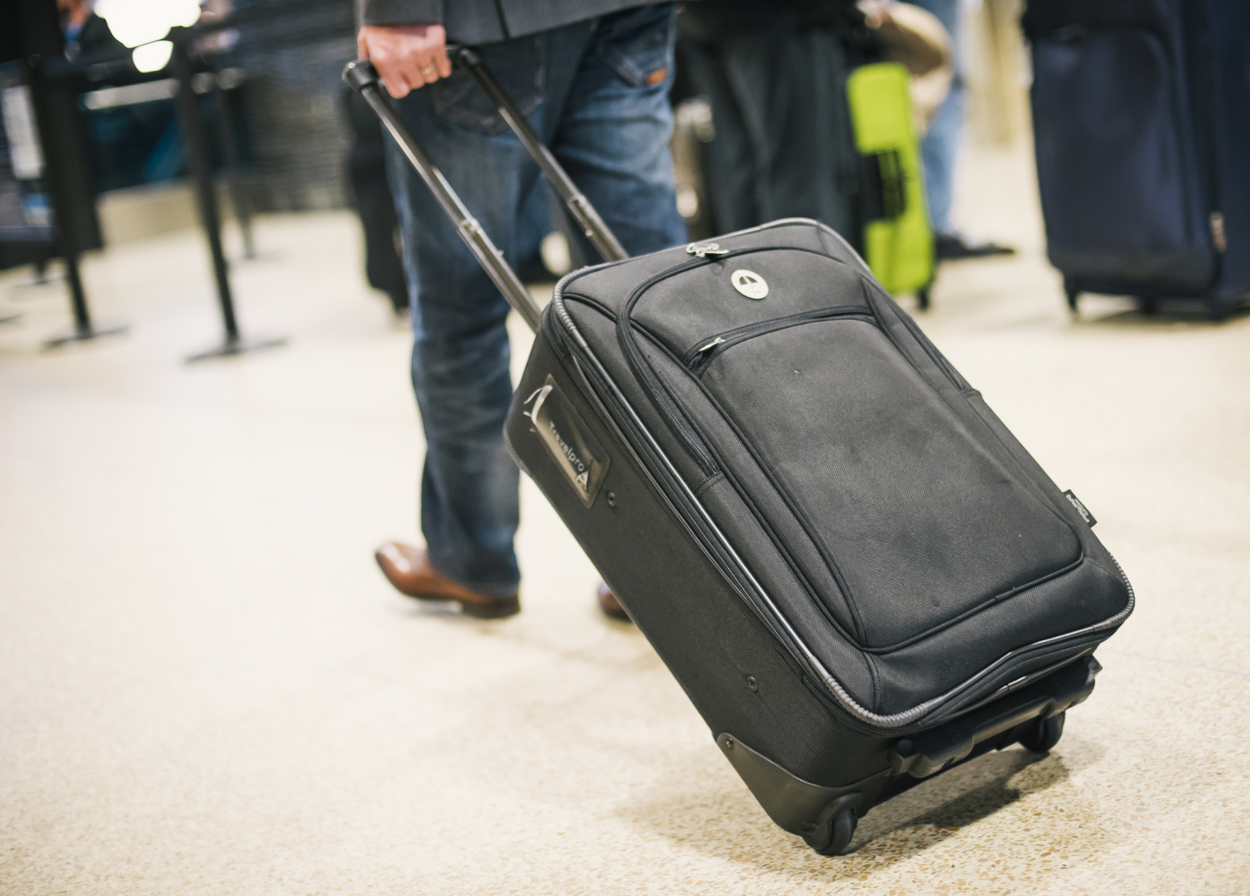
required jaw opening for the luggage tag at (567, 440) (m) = 0.05
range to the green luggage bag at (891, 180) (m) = 3.94
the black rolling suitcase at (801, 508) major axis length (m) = 1.02
